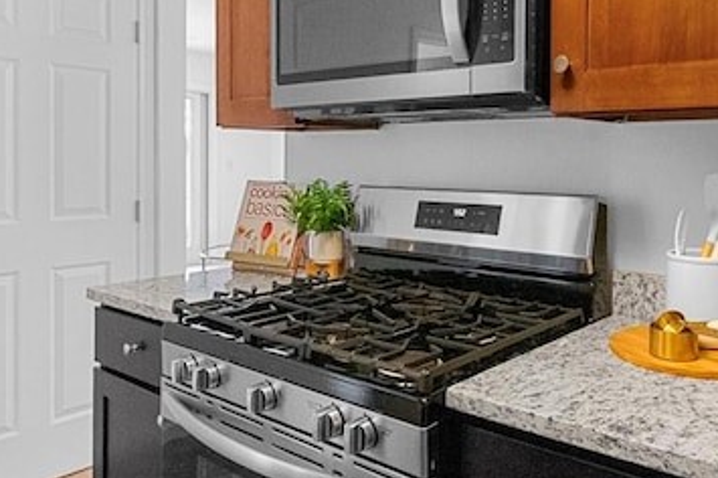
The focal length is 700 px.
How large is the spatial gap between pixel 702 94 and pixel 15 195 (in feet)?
8.25

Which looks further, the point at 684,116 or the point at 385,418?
the point at 684,116

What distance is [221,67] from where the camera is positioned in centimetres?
208

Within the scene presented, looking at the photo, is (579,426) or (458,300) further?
(458,300)

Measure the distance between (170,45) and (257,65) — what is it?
134 centimetres

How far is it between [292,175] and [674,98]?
154cm

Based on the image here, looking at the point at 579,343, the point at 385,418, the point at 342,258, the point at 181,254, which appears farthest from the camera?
the point at 181,254

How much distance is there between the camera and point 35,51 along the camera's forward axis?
279cm

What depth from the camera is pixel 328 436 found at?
3.96 ft

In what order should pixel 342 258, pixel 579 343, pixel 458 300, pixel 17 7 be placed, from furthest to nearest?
pixel 17 7 → pixel 342 258 → pixel 458 300 → pixel 579 343

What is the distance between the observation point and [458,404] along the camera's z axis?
3.54 feet

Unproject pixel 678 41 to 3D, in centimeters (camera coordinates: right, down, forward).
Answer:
(55, -34, 111)

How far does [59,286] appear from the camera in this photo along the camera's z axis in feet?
9.73

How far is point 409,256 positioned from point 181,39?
183 centimetres

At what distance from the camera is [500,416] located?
1024 millimetres

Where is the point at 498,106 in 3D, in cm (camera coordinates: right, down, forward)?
(29, -28, 142)

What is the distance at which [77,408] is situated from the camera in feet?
10.2

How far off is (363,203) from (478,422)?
1.04 metres

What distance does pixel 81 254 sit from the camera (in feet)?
9.86

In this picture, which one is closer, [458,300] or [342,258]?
[458,300]

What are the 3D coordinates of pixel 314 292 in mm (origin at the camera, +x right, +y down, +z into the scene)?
(-99, 124, 1737)

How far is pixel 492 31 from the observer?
1.30 metres

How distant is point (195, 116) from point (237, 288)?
6.13 meters
